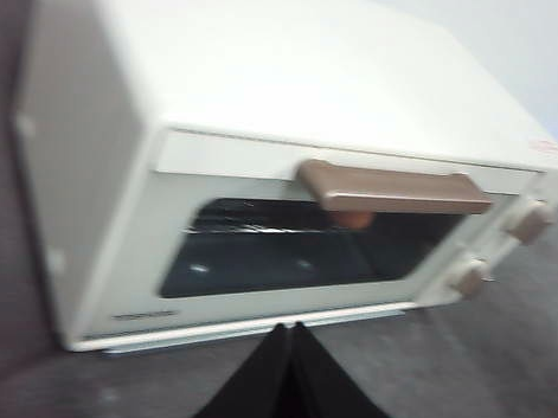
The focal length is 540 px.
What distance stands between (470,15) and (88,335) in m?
0.768

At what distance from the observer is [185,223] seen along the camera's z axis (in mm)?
272

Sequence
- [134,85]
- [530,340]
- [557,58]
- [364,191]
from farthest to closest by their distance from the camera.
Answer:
[557,58]
[530,340]
[364,191]
[134,85]

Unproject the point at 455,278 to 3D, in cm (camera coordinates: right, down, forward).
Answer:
(15.6, 6.2, 47.3)

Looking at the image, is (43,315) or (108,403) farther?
(43,315)

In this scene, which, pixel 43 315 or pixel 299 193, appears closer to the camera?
pixel 299 193

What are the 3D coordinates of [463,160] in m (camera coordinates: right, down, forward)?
(0.115, -0.030, 0.332)

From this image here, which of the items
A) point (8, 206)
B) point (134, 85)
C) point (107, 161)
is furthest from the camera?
point (8, 206)

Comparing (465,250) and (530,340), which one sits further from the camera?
(530,340)

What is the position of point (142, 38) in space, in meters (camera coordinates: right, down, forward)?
(-0.062, -0.078, 0.249)

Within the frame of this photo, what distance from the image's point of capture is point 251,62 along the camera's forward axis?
0.926ft

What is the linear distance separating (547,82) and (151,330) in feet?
3.205

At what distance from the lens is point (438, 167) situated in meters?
0.324

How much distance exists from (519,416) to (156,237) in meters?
0.406

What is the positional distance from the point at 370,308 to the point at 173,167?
27.7 cm

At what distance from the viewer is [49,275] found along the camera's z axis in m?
0.339

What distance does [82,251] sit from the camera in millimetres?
280

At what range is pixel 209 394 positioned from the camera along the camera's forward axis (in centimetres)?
37.1

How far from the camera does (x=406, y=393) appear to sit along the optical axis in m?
0.455

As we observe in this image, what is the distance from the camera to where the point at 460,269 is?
1.528 feet

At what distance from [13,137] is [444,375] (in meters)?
0.433

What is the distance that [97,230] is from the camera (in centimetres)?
26.0

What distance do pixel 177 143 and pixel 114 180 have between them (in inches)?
1.42
